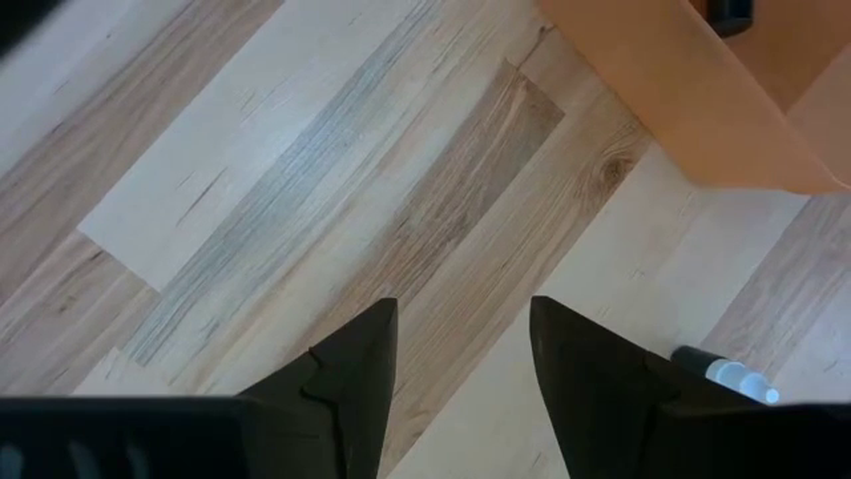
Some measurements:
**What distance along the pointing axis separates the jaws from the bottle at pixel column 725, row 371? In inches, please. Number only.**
2.4

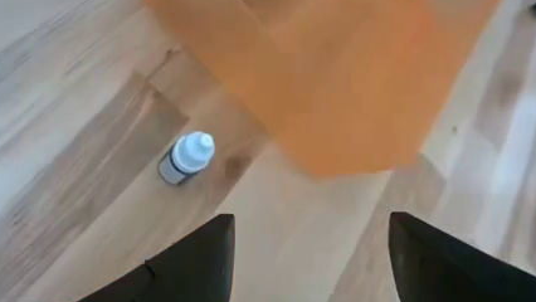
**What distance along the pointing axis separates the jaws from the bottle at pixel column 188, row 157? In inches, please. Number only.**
3.1

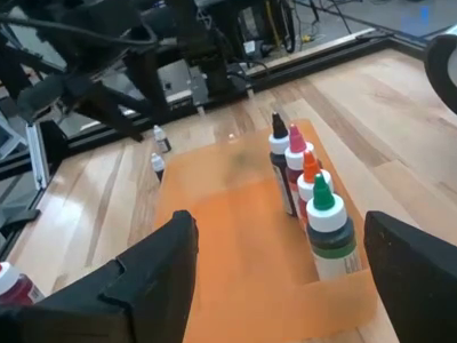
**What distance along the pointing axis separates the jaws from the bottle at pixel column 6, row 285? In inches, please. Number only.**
6.2

